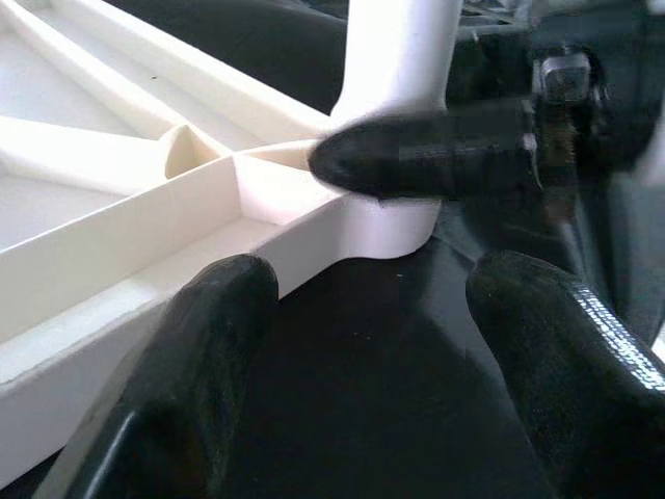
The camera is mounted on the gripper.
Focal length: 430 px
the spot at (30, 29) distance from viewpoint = 28 cm
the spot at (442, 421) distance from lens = 13 cm
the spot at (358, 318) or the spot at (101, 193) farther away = the spot at (101, 193)
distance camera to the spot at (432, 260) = 19 cm
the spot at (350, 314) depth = 16 cm
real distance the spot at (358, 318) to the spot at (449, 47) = 10 cm
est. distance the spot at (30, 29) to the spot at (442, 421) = 34 cm
